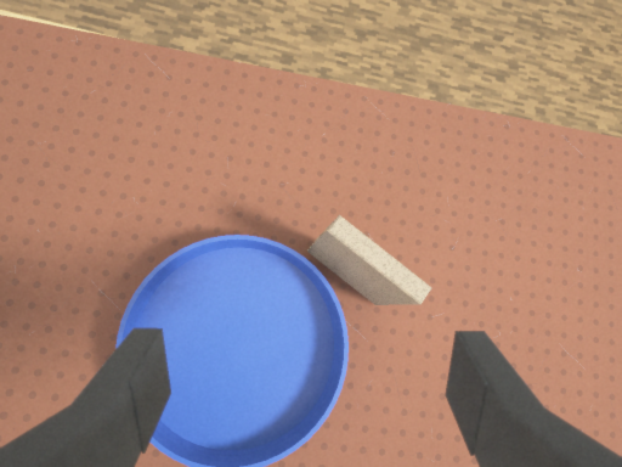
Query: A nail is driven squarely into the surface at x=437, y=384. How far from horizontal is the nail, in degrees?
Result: approximately 90°
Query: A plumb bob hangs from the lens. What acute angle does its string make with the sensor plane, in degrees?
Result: approximately 77°
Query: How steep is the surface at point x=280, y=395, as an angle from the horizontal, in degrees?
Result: approximately 0°
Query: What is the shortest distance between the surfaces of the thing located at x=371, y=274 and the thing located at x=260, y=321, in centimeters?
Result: approximately 0.8 cm
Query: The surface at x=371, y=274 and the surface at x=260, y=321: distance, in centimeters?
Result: approximately 8.1 cm
